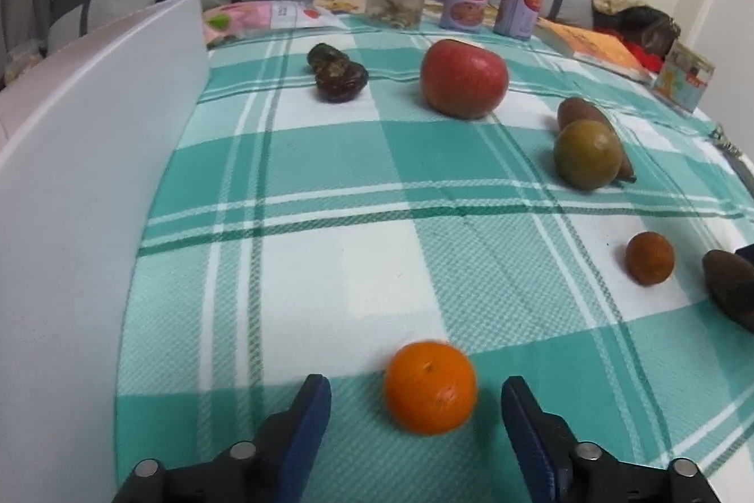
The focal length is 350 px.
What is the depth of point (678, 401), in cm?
13.5
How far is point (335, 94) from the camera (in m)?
0.230
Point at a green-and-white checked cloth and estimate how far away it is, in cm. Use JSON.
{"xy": [313, 235], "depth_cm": 16.3}
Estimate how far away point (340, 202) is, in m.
0.177
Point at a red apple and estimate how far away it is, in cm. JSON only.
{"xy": [464, 79], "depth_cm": 20.8}
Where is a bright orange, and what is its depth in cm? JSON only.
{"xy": [429, 378], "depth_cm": 10.8}
